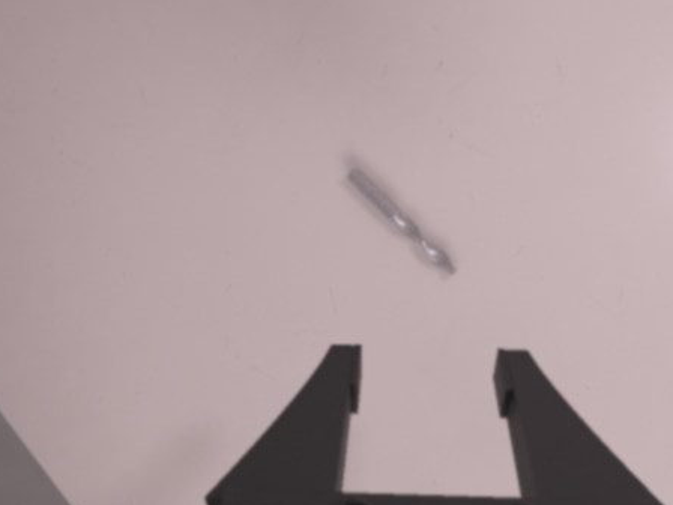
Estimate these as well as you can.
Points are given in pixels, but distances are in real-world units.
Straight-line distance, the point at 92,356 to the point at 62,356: 0.020 m.
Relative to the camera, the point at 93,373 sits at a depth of 0.313 m.
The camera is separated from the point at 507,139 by 0.247 m.
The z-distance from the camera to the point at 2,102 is 0.340 m.
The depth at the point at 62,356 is 0.320 m.
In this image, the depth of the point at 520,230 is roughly 0.243 m.
